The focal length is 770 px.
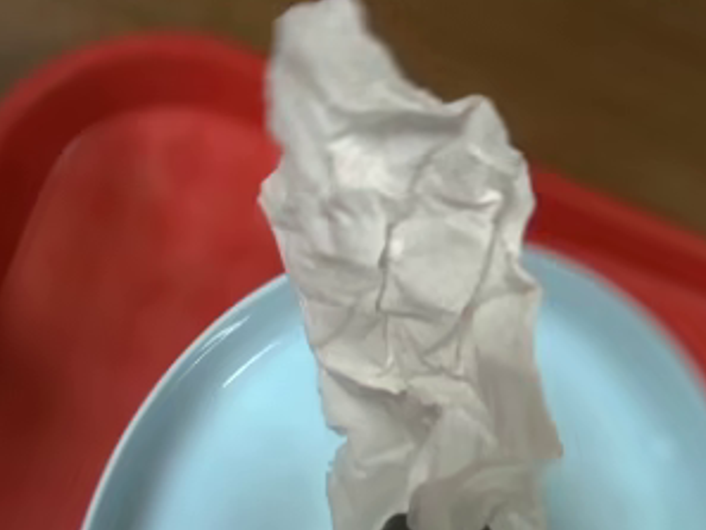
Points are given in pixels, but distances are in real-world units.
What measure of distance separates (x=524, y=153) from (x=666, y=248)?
0.055m

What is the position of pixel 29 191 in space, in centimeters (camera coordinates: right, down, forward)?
(-7.8, -1.8, 19.9)

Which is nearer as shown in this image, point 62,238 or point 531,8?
point 62,238

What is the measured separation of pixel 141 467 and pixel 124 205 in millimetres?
67

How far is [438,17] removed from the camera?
251 mm

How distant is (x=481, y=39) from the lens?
0.833ft

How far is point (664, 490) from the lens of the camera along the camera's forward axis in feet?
0.728

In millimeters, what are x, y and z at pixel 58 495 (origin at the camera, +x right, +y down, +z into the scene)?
(-68, 54, 188)

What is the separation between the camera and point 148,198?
0.209 m

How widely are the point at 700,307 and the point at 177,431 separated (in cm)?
17.3

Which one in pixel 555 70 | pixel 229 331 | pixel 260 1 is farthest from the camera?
pixel 555 70

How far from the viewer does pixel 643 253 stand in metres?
0.241

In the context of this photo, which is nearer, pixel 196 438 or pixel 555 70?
pixel 196 438

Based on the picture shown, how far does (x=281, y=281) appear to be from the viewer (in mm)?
188

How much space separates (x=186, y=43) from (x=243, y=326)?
0.247ft

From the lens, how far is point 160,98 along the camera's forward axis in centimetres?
21.2

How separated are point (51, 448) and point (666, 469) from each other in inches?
6.67

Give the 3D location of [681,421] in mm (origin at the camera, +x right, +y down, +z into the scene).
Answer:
(98, 47, 220)

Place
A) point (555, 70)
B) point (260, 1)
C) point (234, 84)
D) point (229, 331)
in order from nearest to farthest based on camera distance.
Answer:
point (229, 331), point (234, 84), point (260, 1), point (555, 70)

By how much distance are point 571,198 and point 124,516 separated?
149 millimetres

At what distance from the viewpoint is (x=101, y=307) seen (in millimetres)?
200

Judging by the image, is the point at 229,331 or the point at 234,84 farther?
the point at 234,84

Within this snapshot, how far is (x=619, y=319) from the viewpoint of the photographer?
0.713 feet
